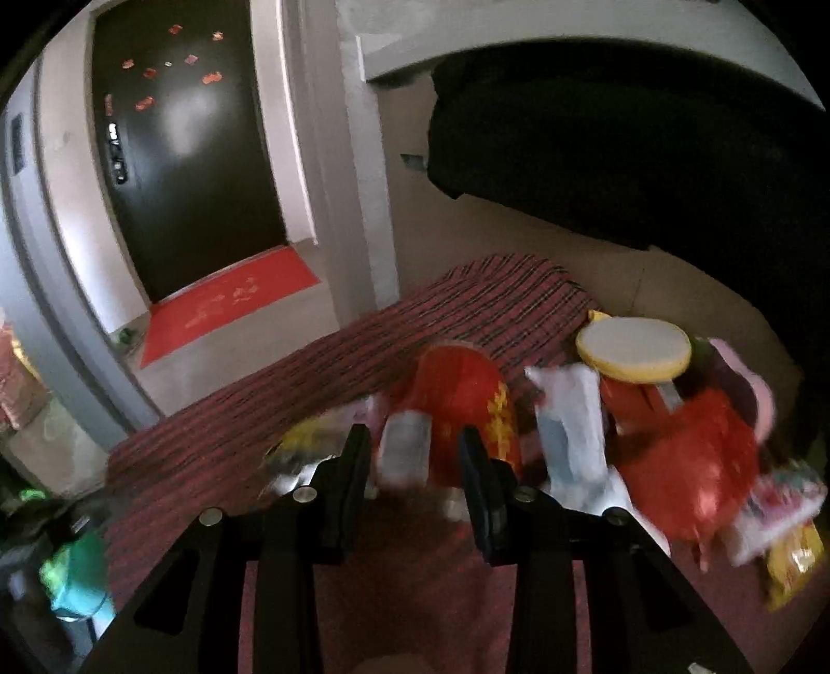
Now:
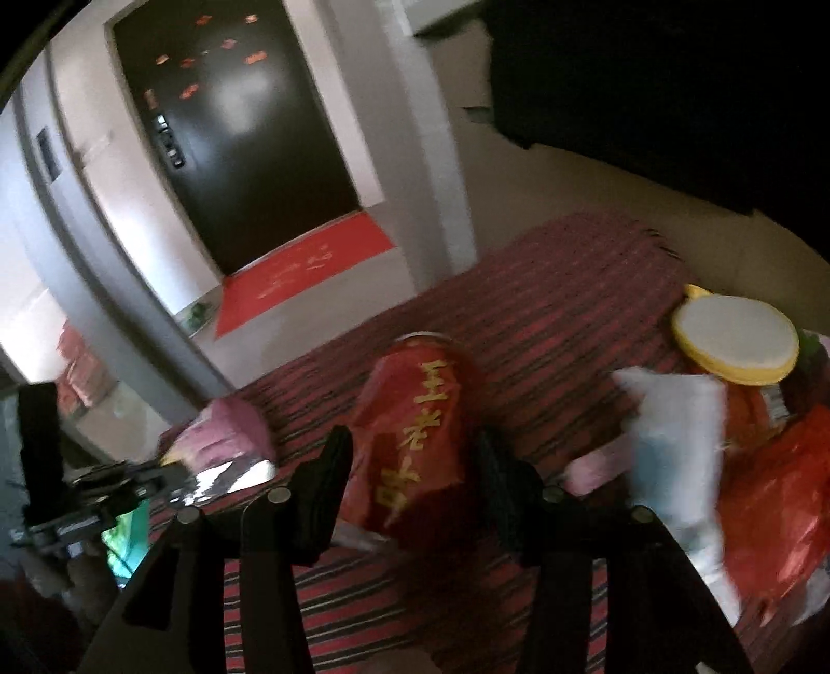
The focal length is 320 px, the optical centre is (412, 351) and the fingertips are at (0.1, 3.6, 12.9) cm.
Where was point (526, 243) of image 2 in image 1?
[448, 280]
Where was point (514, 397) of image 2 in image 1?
[441, 406]
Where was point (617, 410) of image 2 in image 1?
[530, 409]
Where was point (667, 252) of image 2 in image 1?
[572, 285]
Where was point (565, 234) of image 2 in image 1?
[484, 271]
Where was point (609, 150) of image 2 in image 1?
[526, 202]
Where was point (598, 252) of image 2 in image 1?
[512, 286]
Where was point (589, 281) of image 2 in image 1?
[504, 310]
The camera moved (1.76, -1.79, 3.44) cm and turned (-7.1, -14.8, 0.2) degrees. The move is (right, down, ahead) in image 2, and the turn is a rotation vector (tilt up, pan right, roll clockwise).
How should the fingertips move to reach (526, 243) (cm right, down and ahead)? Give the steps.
Match in image 1: (448, 280)
Lens distortion: too large to triangulate
Estimated depth: about 27.4 cm
Right of the camera: about 10.7 cm
Down from the camera: about -10.1 cm
From the fingertips = (right, down, depth) - fingertips = (10.7, -10.1, 27.4) - (0.1, 3.6, 12.9) = (10.6, -13.7, 14.5) cm
Between the fingers? no
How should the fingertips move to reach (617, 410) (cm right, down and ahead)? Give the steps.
Match in image 1: (530, 409)
Lens distortion: too large to triangulate
Estimated depth: about 15.6 cm
Right of the camera: about 11.9 cm
Down from the camera: about 3.4 cm
From the fingertips = (right, down, depth) - fingertips = (11.9, 3.4, 15.6) - (0.1, 3.6, 12.9) = (11.8, -0.2, 2.7) cm
Between the fingers? no
